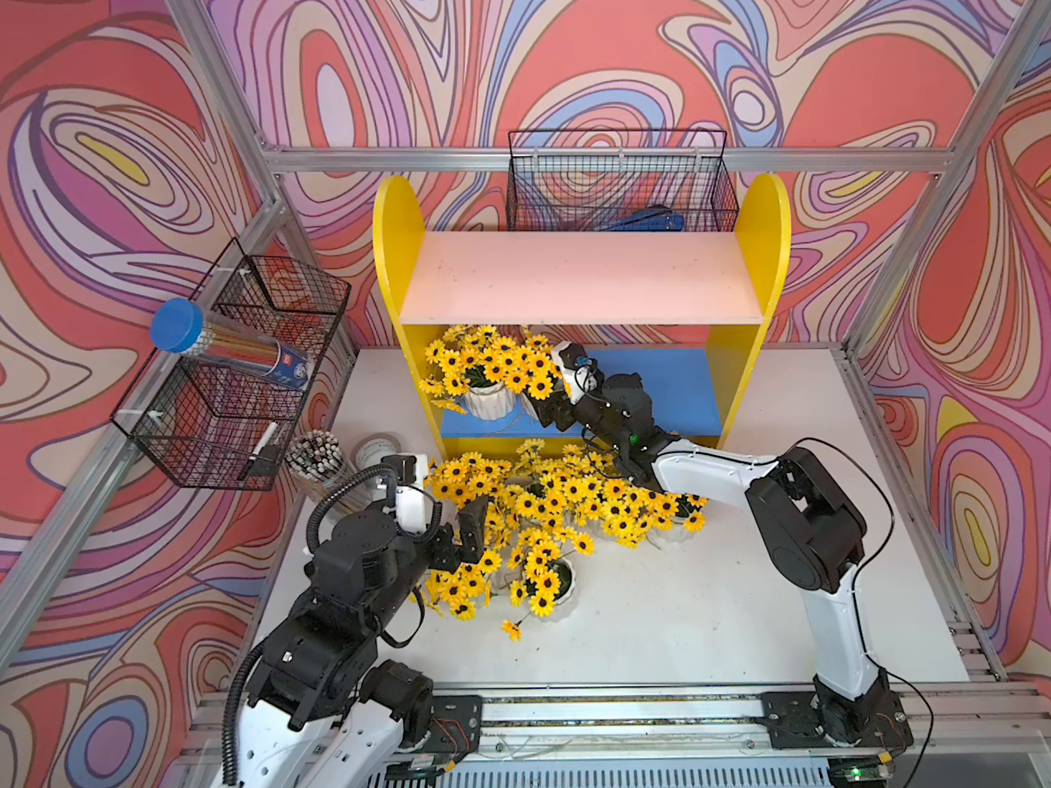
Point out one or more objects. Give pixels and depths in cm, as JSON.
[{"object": "white tape roll", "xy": [369, 449], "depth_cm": 102.0}, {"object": "clear cup of pencils", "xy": [318, 460], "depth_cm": 81.6}, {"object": "metal base rail", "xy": [542, 744], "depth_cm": 73.8}]
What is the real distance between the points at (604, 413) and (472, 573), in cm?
30.5
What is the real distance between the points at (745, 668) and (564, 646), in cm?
27.8
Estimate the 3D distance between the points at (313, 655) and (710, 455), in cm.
46.8
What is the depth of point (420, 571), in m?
0.571
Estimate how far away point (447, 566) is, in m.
0.605
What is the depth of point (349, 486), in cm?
44.7
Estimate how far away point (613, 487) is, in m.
0.829
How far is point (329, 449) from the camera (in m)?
0.830
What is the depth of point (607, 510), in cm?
82.1
